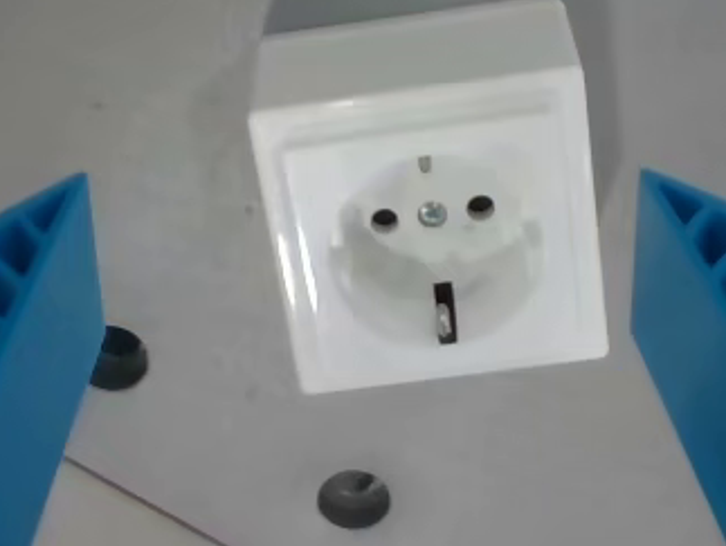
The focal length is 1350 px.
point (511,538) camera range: 35 centimeters
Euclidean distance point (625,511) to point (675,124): 10 centimeters
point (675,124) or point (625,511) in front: point (675,124)
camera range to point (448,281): 27 centimeters
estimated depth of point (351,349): 27 centimeters
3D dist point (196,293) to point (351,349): 6 centimeters
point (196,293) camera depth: 32 centimeters
